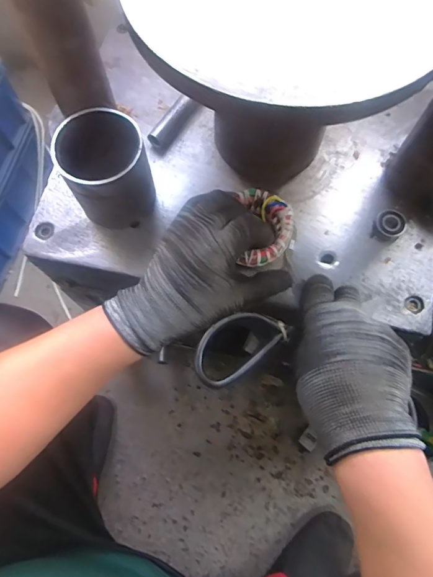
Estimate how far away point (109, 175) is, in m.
0.383
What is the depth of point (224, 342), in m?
0.323
